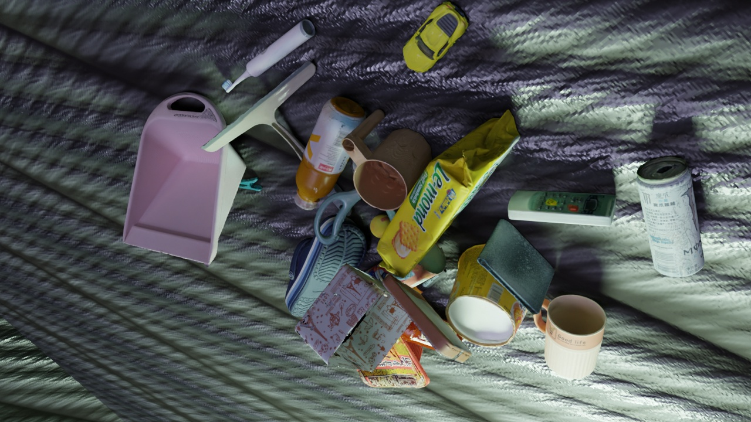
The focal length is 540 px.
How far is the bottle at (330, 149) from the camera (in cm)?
83.6
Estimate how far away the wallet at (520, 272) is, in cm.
79.0
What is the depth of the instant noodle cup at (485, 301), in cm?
84.4
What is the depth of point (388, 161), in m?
0.739
